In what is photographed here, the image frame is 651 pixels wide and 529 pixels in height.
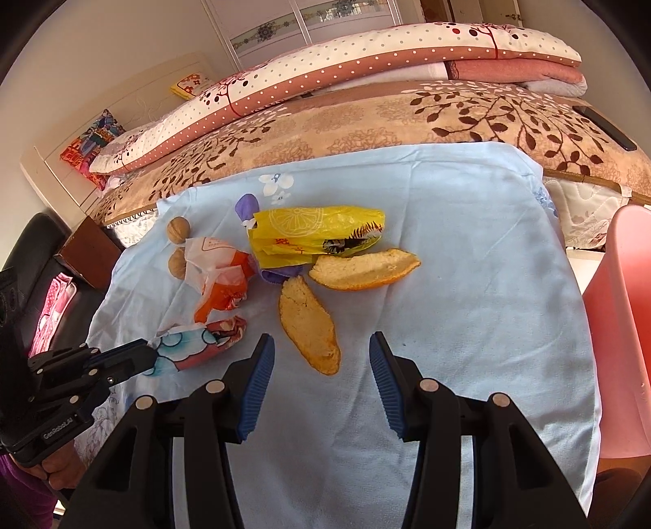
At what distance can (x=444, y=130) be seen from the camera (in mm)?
254

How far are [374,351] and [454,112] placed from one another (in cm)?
34.1

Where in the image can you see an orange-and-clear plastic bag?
[220, 277]

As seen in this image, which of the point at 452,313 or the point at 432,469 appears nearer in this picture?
the point at 432,469

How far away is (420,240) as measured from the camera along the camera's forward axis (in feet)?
0.571

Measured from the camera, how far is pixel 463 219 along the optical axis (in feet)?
0.562

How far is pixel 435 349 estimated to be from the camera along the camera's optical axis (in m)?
0.127

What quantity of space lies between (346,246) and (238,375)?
0.376ft

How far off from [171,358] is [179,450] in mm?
71

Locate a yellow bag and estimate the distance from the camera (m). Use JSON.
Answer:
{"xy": [313, 232], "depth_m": 0.158}

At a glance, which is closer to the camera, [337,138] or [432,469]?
[432,469]

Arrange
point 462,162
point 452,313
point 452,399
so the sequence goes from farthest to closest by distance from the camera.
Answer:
1. point 462,162
2. point 452,313
3. point 452,399

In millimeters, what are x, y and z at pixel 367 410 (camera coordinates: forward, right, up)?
(119, 23, -71)

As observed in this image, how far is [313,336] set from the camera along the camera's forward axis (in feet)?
0.461

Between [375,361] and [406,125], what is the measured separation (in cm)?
30.5

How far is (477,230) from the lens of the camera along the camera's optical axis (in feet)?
0.532

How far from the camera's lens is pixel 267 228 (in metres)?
0.152

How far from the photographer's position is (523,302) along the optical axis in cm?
12.0

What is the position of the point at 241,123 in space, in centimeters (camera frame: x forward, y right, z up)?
(49.7, -19.5, 36.6)

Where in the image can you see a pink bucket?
(623, 326)

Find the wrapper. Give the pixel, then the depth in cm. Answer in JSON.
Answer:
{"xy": [195, 346], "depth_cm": 14.8}
